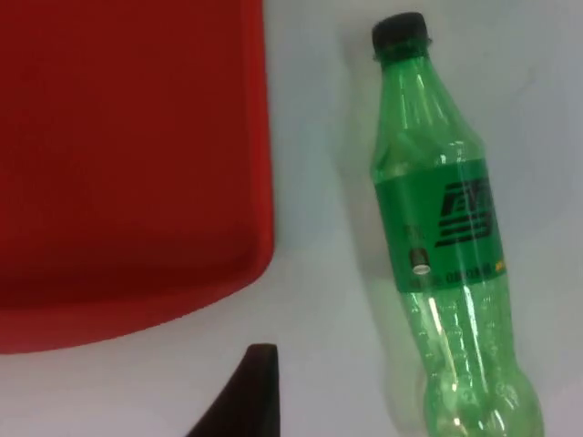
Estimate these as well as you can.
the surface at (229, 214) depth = 31 centimeters.
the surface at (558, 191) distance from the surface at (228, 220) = 20 centimeters.
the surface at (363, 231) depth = 33 centimeters.
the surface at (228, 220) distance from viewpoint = 31 centimeters.
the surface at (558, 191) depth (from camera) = 34 centimeters.
